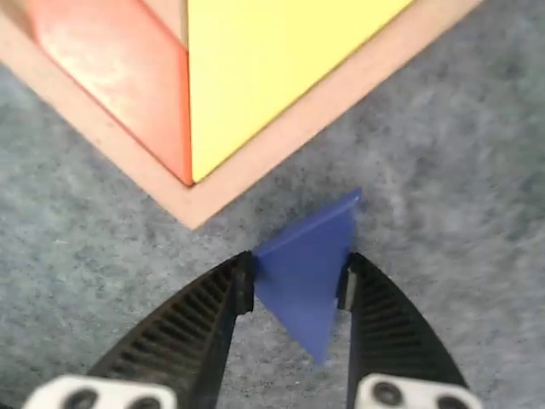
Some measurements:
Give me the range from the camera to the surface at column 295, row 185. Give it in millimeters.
116 mm
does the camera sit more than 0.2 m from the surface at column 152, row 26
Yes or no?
no
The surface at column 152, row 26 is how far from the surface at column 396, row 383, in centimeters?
9.2 cm
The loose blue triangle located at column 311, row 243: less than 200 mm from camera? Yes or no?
yes
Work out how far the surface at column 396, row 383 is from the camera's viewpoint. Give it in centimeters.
7.4 cm
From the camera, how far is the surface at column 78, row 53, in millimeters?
92 mm
